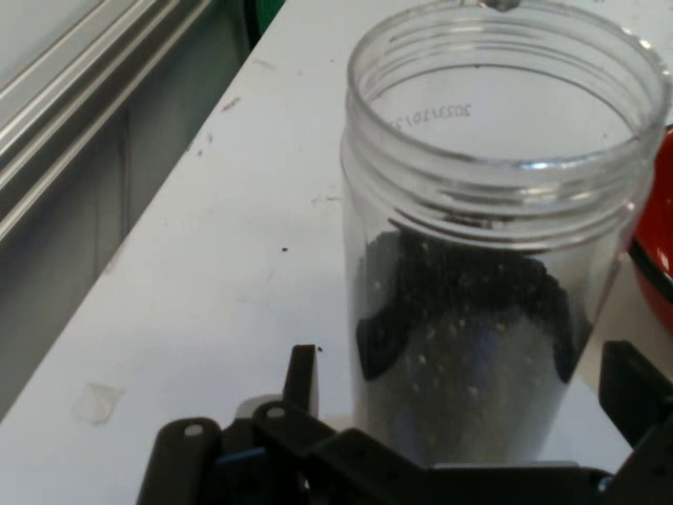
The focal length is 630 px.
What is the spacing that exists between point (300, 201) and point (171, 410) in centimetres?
14.5

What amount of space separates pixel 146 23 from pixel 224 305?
0.364 m

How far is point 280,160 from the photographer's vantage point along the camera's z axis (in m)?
0.402

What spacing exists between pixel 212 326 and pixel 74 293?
0.401m

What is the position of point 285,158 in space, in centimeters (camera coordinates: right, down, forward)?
(-3.3, -5.9, 40.2)

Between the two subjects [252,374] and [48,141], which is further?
[48,141]

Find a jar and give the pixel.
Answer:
[495,263]

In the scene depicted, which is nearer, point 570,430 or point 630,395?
point 630,395

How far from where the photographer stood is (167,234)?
360 millimetres

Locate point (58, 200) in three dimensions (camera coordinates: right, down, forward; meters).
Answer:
(-0.260, -0.048, 0.598)

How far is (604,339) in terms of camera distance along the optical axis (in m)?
0.296

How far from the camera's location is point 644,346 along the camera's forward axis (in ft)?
0.958

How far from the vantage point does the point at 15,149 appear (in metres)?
0.445

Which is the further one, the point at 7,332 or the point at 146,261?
the point at 7,332

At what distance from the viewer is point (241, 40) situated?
968mm

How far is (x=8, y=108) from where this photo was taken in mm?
468

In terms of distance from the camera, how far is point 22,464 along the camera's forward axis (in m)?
0.268

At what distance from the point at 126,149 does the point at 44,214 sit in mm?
146
